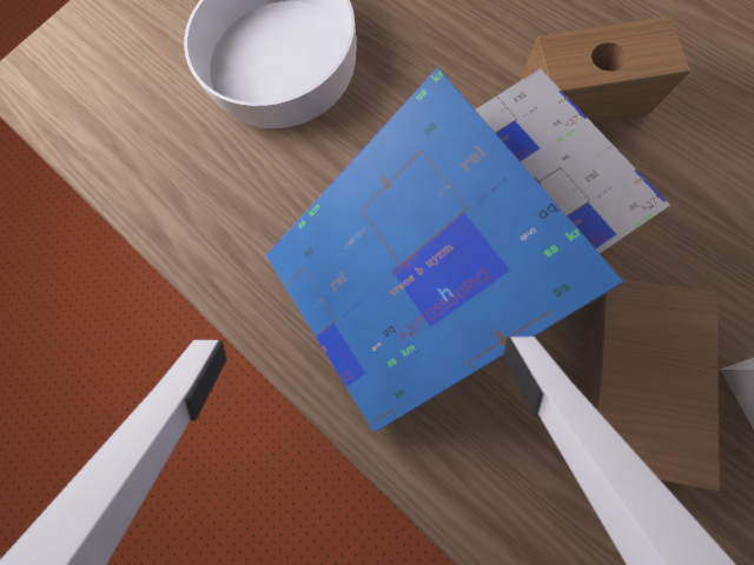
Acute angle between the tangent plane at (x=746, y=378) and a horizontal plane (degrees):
90 deg
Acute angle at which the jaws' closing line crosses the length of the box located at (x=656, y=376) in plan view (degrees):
79 deg
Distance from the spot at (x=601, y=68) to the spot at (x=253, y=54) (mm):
284 mm
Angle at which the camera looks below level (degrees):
77 deg
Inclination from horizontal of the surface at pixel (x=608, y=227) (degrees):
0 deg
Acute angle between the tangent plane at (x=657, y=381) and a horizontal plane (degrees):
0 deg
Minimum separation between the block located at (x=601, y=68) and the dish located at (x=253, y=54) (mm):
135 mm
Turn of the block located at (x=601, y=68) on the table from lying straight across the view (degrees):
7 deg
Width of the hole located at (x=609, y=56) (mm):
23 mm
